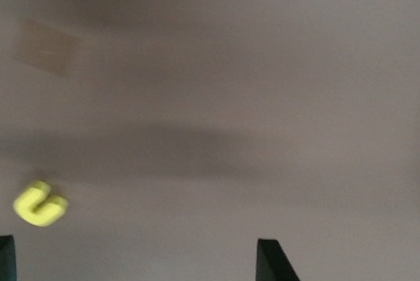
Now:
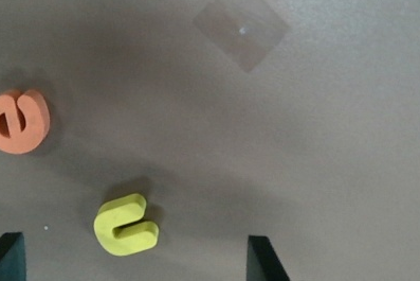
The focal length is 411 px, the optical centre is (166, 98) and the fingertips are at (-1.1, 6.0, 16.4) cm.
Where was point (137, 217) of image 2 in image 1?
[42, 197]
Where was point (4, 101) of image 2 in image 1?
out of view
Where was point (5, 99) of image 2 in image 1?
out of view
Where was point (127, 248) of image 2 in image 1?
[45, 219]
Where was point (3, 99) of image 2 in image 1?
out of view
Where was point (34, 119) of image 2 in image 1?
out of view
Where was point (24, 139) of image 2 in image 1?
out of view
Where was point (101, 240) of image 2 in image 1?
[25, 218]
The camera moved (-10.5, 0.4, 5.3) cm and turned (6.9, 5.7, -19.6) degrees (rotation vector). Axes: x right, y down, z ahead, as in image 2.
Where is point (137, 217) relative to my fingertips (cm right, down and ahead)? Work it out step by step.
In image 1: (42, 197)
Lens distortion: small
Without the rotation = (42, 197) rotated by (-6.9, -5.7, 19.6) degrees = (-45, 196)
Disparity in x = -45 - 137 = -182 px
Pixels from centre = -45 - 166 = -211 px
Depth = (focal length · move right - pixels from centre · move ahead) / disparity = (411 · (-10.5) - (-211) · 5.3) / (-182) = (-4315.5 - (-1118.3)) / (-182) = -3197.2 / (-182) = 17.6 cm
Right of the camera = (x - centre x) · depth / focal length = (137 - 166) · 17.6 / 411 = -1.2 cm
Down from the camera = (y - centre y) · depth / focal length = (217 - 98) · 17.6 / 411 = 5.1 cm
From the fingertips = (right, down, depth) - fingertips = (-1.2, 5.1, 17.6) - (-1.1, 6.0, 16.4) = (-0.1, -0.9, 1.2) cm
Between the fingers? maybe
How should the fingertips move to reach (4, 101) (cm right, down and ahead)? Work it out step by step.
In image 1: out of view, so can't triangulate
Depth by eye ≈ 16.1 cm
Right of the camera = (x - centre x) · depth / focal length = (4 - 166) · 16.1 / 411 = -6.3 cm
Down from the camera = (y - centre y) · depth / focal length = (101 - 98) · 16.1 / 411 = 0.1 cm
From the fingertips = (right, down, depth) - fingertips = (-6.3, 0.1, 16.1) - (-1.1, 6.0, 16.4) = (-5.2, -5.9, -0.3) cm
Between the fingers? no
